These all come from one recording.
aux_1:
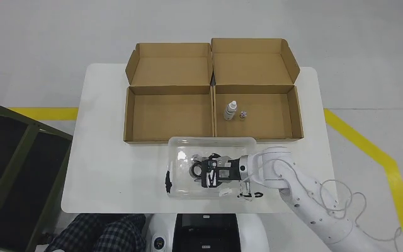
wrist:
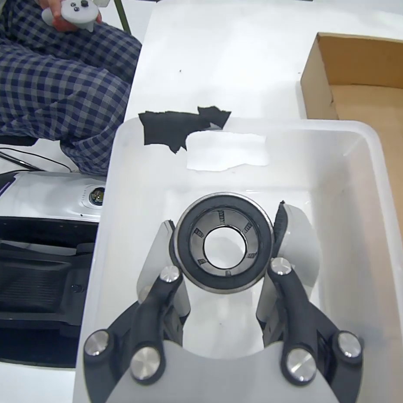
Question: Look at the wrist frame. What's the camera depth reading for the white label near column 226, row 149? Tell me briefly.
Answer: I'd say 17.8 cm.

